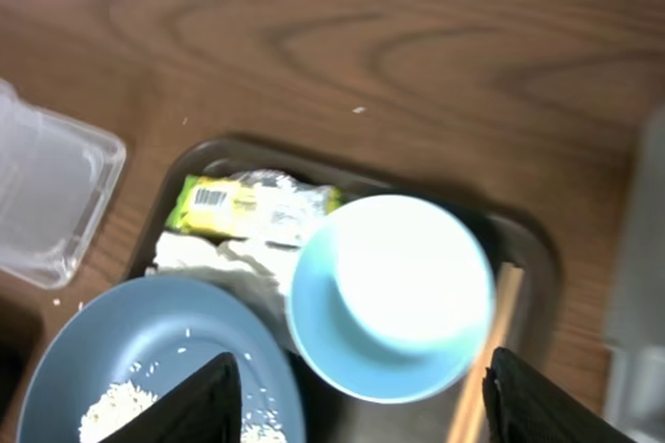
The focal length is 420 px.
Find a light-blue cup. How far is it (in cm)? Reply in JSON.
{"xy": [393, 299], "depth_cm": 28.8}
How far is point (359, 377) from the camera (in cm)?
25.3
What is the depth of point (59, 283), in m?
0.35
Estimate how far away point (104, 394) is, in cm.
31.2
